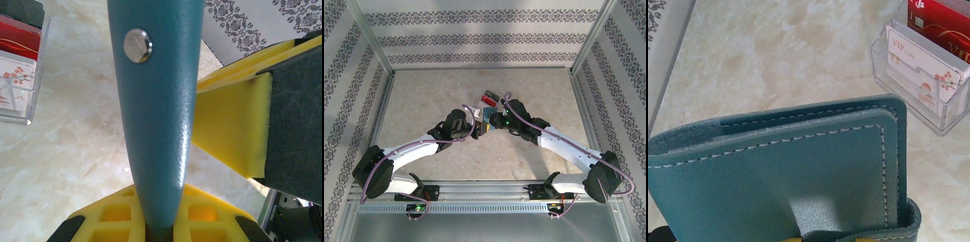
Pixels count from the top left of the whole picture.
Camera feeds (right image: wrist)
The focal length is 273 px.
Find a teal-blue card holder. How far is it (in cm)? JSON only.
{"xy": [780, 175], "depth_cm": 7.3}
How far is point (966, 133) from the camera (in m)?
0.250
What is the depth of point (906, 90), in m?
0.284
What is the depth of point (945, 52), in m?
0.221
